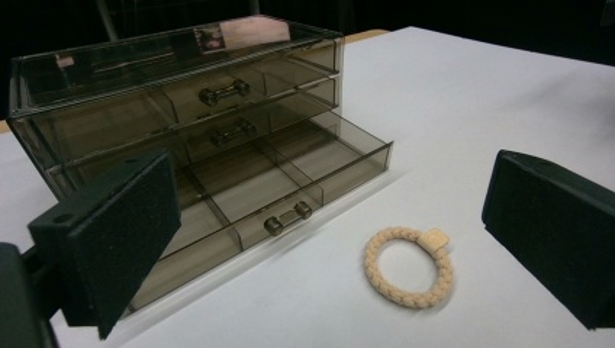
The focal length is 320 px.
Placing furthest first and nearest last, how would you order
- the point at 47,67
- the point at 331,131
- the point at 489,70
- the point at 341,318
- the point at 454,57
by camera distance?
the point at 454,57
the point at 489,70
the point at 331,131
the point at 47,67
the point at 341,318

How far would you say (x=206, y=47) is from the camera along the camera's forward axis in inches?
11.96

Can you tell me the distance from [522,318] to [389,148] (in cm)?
14.8

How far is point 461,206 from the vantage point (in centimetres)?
24.8

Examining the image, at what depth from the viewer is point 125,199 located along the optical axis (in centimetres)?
6.7

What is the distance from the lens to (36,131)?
6.54 inches

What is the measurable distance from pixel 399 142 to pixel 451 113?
99 millimetres

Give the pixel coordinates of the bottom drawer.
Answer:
(276,190)

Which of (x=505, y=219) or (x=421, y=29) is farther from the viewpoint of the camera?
(x=421, y=29)

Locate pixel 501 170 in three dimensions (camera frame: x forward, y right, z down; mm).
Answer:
(82, 51, -1)

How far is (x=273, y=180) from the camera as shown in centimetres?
27.7

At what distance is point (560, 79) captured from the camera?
0.445 meters

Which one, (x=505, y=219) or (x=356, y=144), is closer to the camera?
(x=505, y=219)

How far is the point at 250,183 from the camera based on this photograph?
27.4cm

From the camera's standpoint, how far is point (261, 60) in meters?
0.232

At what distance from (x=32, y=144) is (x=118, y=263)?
15.2 centimetres

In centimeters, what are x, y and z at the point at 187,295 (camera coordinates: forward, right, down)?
(19.4, -7.4, 7.5)

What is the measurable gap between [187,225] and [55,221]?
19.0cm

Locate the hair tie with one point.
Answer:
(409, 266)
